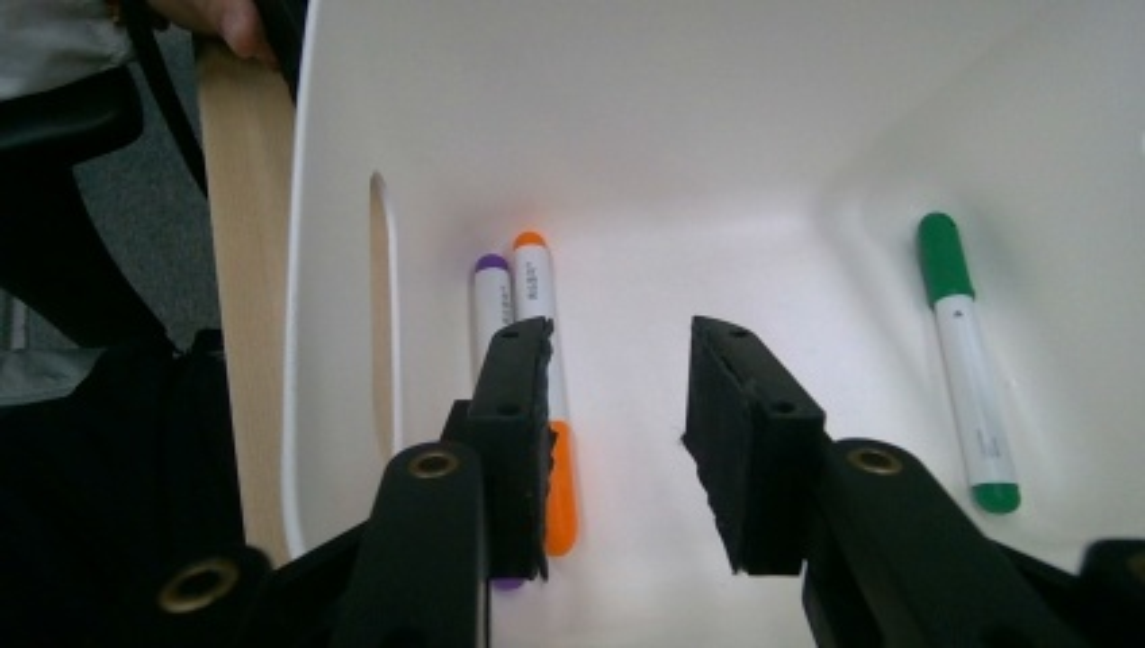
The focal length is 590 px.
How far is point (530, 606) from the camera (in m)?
0.211
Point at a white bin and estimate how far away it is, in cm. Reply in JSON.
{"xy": [725, 141], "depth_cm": 23.7}
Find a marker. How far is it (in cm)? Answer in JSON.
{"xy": [992, 473], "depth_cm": 22.4}
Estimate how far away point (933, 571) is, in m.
0.053
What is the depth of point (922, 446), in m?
0.237
